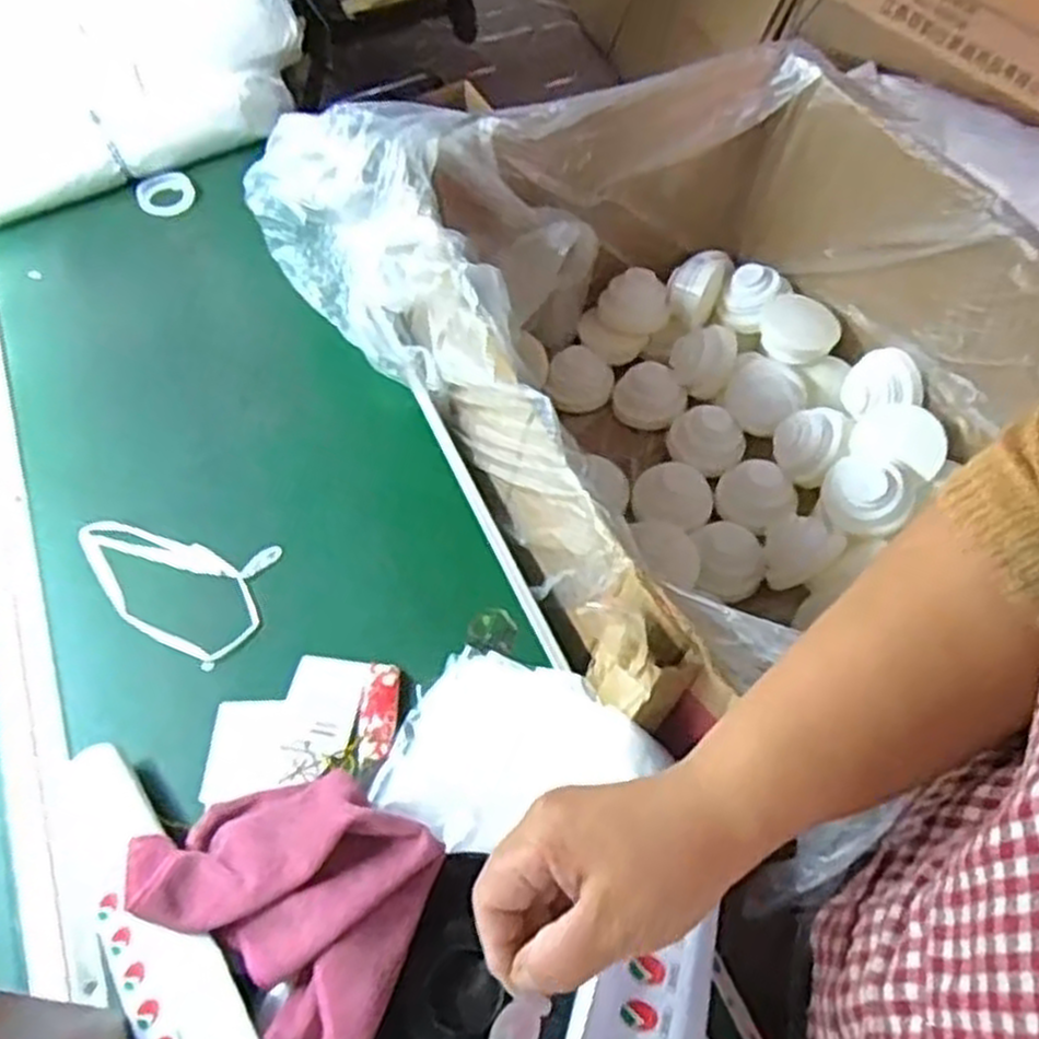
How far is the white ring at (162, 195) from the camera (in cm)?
92.0
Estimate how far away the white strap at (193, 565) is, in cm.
65.3
